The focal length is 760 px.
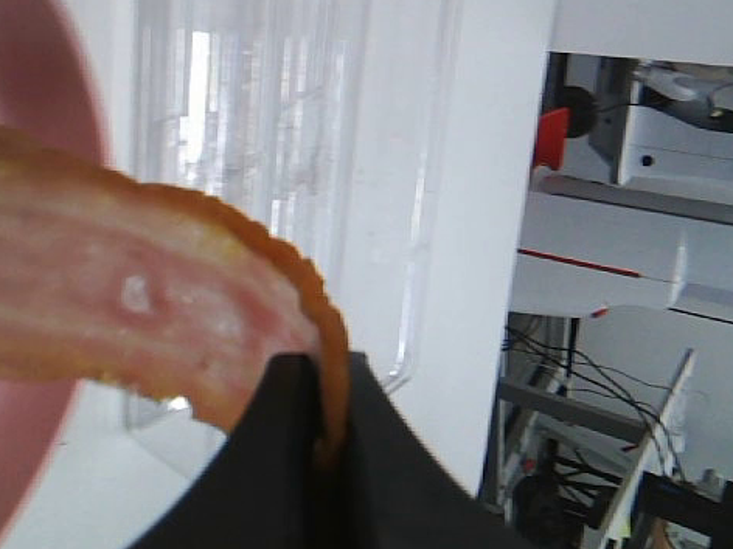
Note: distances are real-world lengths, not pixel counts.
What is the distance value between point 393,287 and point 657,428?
1922mm

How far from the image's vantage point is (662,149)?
9.848 feet

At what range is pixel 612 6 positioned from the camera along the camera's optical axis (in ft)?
1.82

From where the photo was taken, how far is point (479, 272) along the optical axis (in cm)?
56.0

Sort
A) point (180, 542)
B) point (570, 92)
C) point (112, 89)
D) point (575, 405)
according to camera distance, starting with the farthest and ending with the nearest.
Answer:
point (570, 92) → point (575, 405) → point (112, 89) → point (180, 542)

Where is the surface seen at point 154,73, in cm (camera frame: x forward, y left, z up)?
(24.1, 6.9, 6.5)

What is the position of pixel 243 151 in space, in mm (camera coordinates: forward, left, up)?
(288, 47, 47)

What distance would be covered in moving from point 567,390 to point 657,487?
1584mm

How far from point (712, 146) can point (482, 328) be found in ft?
8.75

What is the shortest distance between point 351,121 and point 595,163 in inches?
111.12

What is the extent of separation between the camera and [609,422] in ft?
8.49

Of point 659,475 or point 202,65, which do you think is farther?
point 659,475

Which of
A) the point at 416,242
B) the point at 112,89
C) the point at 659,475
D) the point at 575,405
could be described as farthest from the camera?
the point at 575,405

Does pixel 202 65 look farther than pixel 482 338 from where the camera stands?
No

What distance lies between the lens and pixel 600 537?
1.63 metres

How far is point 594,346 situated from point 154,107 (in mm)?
3489

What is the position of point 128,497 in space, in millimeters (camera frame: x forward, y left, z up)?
(286, 88, -82)

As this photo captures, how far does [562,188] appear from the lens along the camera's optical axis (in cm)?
188.0

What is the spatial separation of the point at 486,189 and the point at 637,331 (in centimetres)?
309.7

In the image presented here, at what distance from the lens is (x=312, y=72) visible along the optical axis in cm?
31.7

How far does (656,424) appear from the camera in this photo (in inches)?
82.85

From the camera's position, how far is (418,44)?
331 mm

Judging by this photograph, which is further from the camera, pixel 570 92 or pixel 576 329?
pixel 576 329
